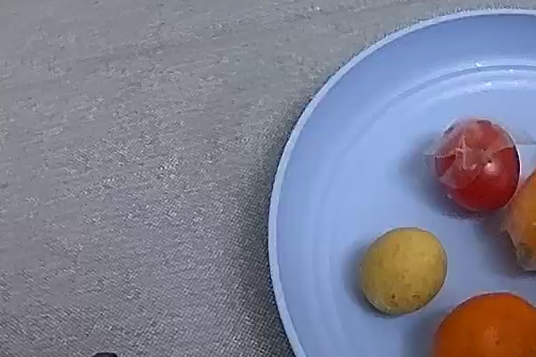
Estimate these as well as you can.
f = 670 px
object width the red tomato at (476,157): 3 cm
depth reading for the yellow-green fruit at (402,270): 20 cm
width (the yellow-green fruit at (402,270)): 3 cm
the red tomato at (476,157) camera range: 22 cm
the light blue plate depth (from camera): 23 cm
